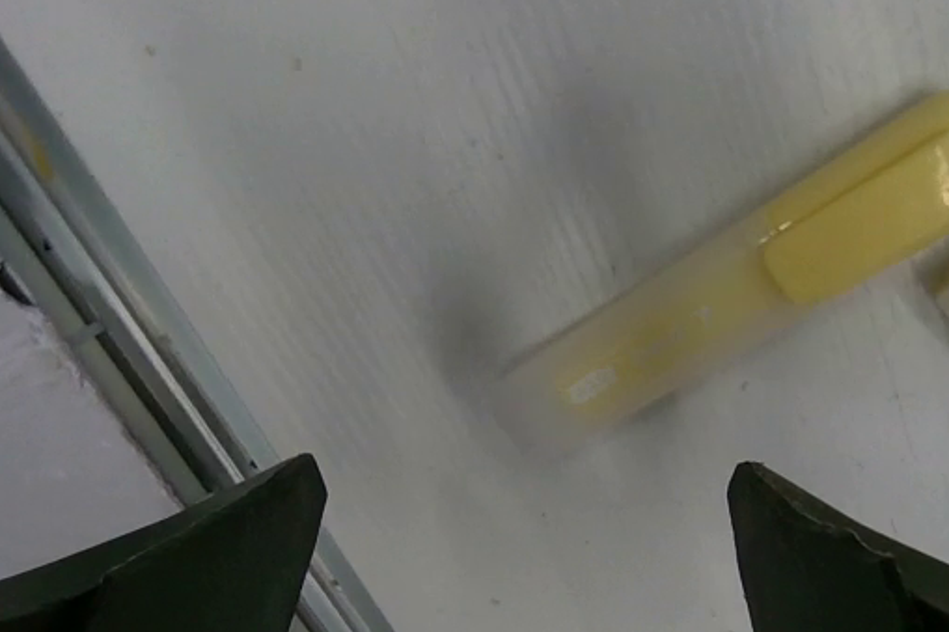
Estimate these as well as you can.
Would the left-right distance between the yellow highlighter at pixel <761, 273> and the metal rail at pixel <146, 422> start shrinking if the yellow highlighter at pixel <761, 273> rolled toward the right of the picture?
No.
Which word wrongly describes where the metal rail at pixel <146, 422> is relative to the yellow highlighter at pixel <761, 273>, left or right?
Right.
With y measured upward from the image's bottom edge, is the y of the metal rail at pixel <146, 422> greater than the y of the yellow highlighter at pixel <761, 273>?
No.
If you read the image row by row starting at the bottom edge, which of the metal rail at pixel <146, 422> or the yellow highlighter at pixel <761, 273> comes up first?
The metal rail.
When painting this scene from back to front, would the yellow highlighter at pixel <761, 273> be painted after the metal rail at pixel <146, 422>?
Yes.
